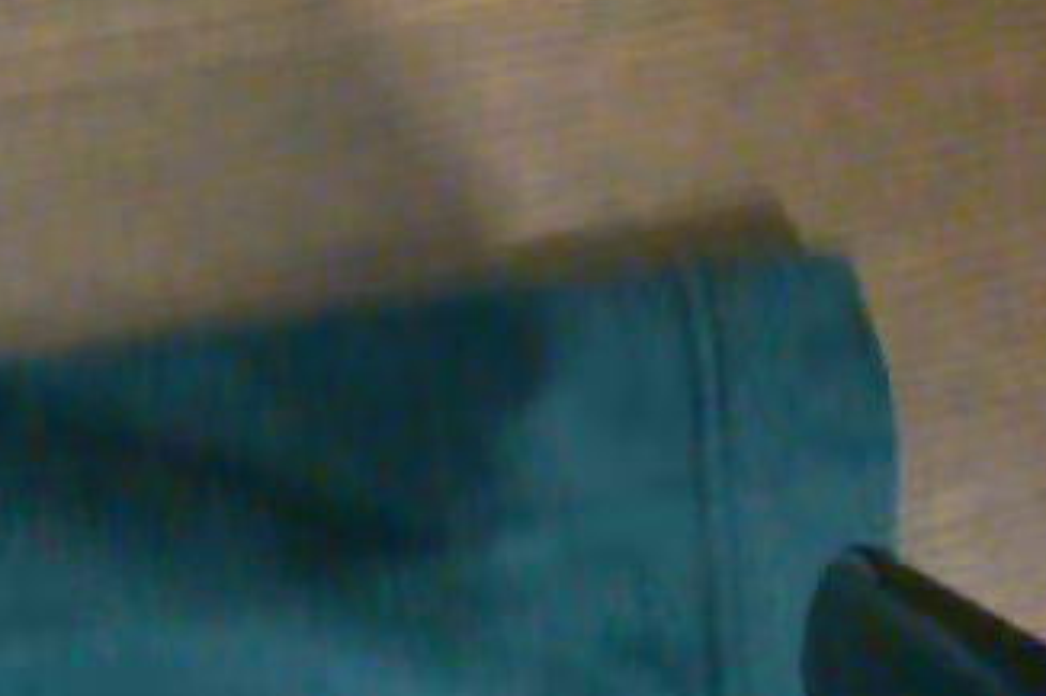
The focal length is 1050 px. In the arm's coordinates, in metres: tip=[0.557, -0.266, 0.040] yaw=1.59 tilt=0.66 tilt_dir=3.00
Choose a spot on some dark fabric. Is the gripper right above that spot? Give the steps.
Dark fabric: at (389, 550)
Going straight down, the gripper lands at: (329, 552)
Gap right in the image ≈ 0.008 m
Gap up in the image ≈ 0.001 m
Image right, in the arm's axes = (cos(yaw), sin(yaw)) = (cos(1.59), sin(1.59)) = (-0.019, 1.000)
Image up, in the arm's axes = (-sin(yaw), cos(yaw)) = (-1.000, -0.019)
Move = gap right × image right + gap up × image up = 0.008 × (-0.019, 1.000) + 0.001 × (-1.000, -0.019) = (-0.001, 0.008) m
Target = tip + move = (0.557, -0.266) + (-0.001, 0.008) = (0.556, -0.258) m
Length of the move = √((-0.001)² + 0.008²) = 0.008 m
Lined up (within 0.02 m)? 0.008 < 0.02, so yes
